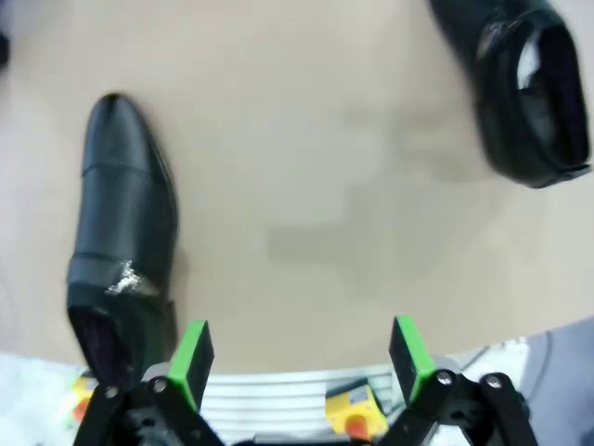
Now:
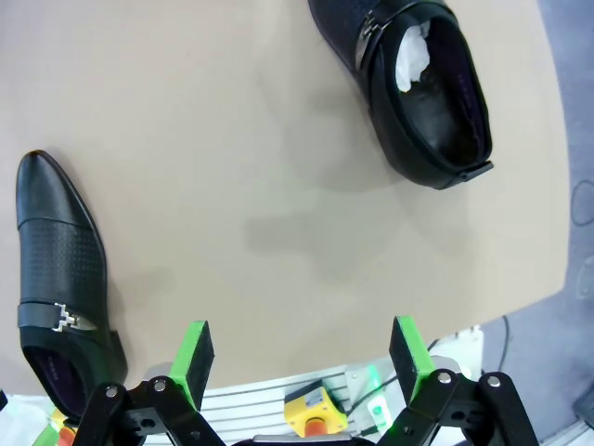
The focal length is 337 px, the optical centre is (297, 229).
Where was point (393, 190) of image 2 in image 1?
[486, 186]
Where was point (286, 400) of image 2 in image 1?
[327, 396]
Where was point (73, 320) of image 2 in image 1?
[136, 281]
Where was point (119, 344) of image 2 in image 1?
[173, 317]
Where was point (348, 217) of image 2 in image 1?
[442, 207]
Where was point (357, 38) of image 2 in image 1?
[481, 31]
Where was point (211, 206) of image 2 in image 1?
[306, 177]
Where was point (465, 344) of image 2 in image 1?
[510, 355]
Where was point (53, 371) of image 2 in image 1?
[98, 336]
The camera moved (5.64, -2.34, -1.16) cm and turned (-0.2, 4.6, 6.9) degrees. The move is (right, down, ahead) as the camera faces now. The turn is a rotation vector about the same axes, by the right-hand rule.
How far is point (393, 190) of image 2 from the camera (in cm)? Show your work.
Same point in image 1: (486, 186)
Lens distortion: too large to triangulate
Depth ≈ 29.5 cm
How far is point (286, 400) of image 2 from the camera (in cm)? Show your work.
Same point in image 1: (327, 396)
Lens distortion: too large to triangulate
Depth ≈ 51.0 cm
